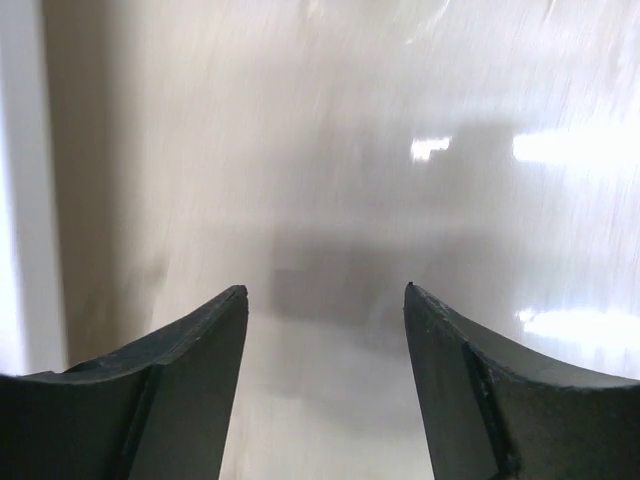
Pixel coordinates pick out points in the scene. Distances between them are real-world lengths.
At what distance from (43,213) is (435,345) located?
0.469ft

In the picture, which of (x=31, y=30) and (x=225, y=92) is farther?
(x=225, y=92)

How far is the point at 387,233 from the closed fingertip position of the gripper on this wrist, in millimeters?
36

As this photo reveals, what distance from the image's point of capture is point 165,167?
0.19 m

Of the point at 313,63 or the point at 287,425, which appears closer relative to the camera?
the point at 313,63

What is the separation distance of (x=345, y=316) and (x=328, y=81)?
0.10 meters

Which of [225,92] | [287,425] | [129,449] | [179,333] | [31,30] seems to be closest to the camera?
[129,449]

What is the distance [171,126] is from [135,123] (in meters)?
0.02

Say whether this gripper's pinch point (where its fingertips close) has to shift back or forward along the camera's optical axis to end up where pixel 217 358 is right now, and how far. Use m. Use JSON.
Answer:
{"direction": "back", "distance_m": 0.039}

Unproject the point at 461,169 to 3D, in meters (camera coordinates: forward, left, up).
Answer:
(0.146, -0.050, 0.029)

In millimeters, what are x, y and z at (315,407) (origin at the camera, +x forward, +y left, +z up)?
(187, 6, -77)

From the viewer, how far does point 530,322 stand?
14.8 cm

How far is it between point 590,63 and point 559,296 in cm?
8.0

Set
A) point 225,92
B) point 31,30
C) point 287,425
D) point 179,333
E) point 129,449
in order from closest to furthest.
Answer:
point 129,449 < point 179,333 < point 31,30 < point 225,92 < point 287,425

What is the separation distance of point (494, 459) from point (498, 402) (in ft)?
0.04

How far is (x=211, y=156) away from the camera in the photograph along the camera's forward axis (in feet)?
0.59

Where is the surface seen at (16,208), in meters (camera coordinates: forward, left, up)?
(0.135, 0.108, 0.013)

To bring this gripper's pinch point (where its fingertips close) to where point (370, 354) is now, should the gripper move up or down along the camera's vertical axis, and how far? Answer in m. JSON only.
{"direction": "down", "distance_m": 0.030}

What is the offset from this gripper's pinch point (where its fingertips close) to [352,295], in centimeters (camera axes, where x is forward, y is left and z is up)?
(2.0, -1.2, -0.3)

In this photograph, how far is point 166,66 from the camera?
178mm

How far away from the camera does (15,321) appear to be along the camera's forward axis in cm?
14.5

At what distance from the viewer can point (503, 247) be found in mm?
146

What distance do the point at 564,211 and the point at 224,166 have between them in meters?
0.14

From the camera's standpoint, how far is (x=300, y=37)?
15.6 cm

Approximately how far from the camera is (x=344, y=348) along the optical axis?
176mm

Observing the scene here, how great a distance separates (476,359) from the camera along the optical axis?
0.08 m

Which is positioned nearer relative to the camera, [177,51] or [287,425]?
[177,51]
